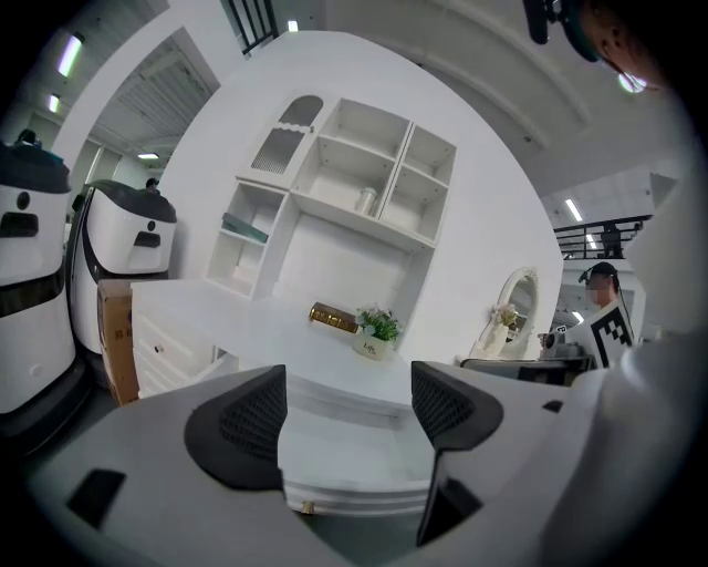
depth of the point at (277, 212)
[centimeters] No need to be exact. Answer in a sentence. Seen from the camera, the point at (277, 212) lies at a depth of 88 centimeters.
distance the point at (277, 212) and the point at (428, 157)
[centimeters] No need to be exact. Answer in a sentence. The point at (277, 212) and the point at (428, 157) sit about 99 centimeters from each other.
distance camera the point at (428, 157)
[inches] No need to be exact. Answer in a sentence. The point at (428, 157) sits 33 inches from the camera.
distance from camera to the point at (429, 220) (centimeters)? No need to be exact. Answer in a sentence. The camera is separated from the point at (429, 220) by 80 centimeters.
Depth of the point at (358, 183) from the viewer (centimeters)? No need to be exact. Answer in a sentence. Relative to the camera, the point at (358, 183) sits at a depth of 89 centimeters.
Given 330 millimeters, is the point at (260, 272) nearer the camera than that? no
